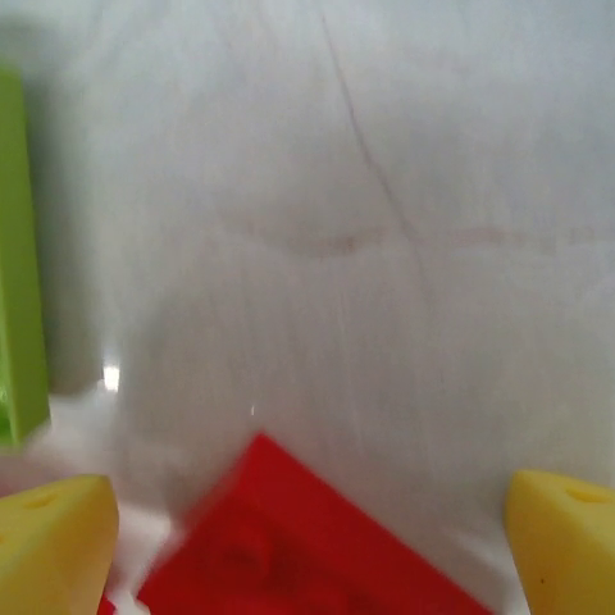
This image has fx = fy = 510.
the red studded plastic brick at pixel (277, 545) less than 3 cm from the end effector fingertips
yes
